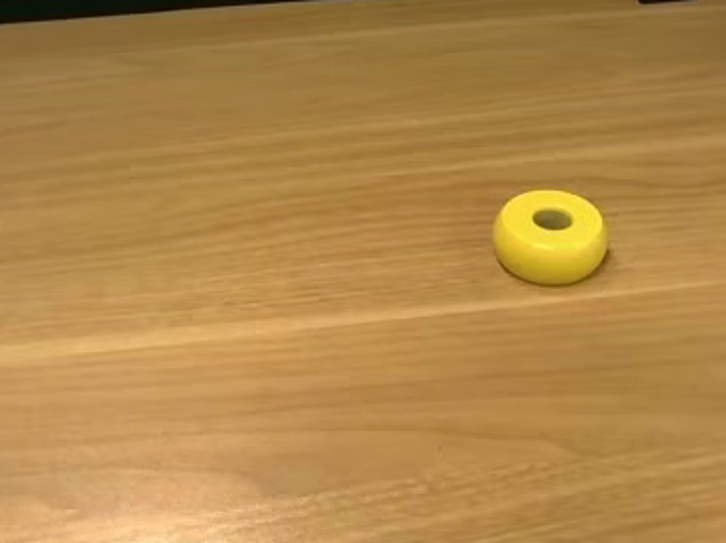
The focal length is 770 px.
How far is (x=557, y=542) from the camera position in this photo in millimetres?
228

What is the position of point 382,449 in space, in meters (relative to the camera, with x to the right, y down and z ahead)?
(0.007, 0.061, 0.260)

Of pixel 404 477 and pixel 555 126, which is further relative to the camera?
pixel 555 126

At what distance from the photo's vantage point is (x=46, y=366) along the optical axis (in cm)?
30.0

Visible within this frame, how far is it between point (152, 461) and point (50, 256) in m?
0.138

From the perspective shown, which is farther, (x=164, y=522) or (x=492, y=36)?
(x=492, y=36)

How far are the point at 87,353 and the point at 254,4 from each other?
0.364 metres

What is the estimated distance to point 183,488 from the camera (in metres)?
0.251

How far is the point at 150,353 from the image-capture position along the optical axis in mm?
303

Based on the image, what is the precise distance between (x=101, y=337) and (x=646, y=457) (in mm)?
212

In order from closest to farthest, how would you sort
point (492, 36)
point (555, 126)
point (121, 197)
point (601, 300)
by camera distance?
point (601, 300)
point (121, 197)
point (555, 126)
point (492, 36)

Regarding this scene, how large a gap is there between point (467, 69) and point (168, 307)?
26.0 centimetres

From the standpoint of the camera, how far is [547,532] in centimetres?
23.1

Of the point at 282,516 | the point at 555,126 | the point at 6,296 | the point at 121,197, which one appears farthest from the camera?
the point at 555,126

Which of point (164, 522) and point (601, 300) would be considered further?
point (601, 300)

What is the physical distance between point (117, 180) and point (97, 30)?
208 millimetres

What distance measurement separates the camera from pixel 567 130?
0.424 m

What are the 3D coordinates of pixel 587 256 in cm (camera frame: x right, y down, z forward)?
(9.2, -0.6, 31.5)

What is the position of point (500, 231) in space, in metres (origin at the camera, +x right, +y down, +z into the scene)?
(0.059, -0.017, 0.329)

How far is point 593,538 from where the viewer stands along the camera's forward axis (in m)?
0.229

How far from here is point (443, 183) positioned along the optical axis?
38.7cm

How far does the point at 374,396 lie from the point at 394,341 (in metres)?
0.030

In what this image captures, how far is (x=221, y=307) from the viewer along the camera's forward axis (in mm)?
321
